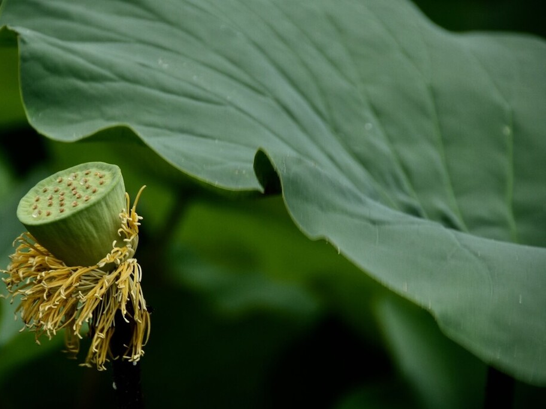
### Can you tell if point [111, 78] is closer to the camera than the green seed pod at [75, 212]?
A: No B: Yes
A

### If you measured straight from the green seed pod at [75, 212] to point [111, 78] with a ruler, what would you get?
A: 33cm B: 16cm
B

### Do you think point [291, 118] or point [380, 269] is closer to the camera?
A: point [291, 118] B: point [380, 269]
B

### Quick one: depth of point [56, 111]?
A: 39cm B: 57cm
B

